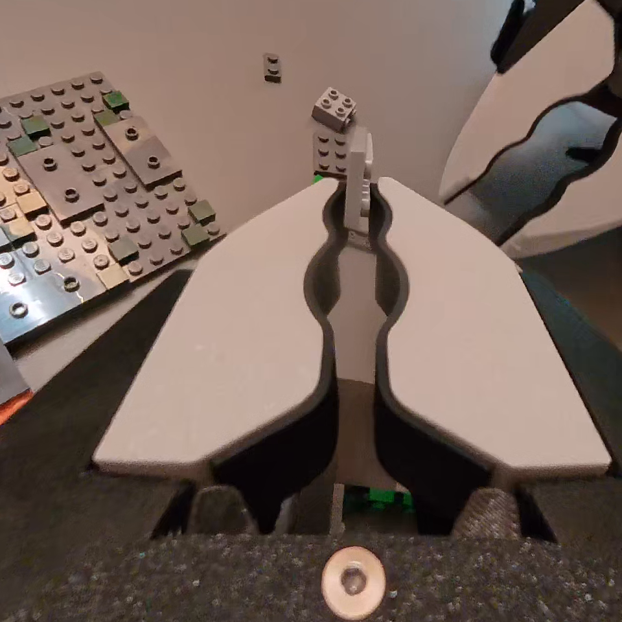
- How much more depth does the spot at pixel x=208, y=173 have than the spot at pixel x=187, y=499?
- That's about 154 mm.
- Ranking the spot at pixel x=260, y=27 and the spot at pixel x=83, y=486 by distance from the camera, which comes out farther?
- It's the spot at pixel x=260, y=27.
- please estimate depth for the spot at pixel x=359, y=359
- The spot at pixel x=359, y=359 sits about 204 mm away.
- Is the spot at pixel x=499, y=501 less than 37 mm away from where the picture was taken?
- No
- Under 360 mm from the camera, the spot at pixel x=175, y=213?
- Yes
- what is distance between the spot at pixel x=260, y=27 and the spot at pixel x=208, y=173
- About 102 mm, straight-line.
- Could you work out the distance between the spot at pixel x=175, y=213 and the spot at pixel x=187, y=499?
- Roughly 157 mm in a straight line.
